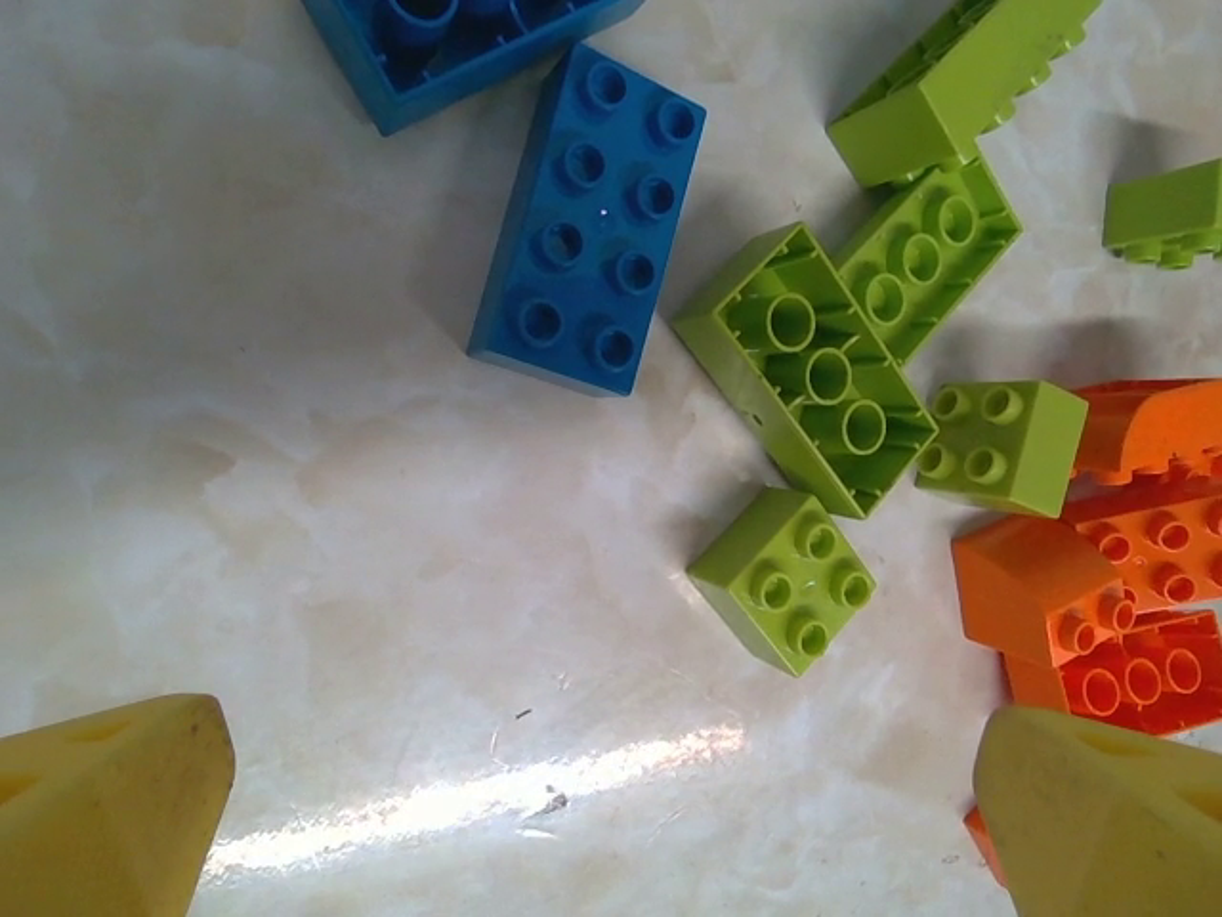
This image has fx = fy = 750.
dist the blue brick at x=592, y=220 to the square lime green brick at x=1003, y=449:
5 inches
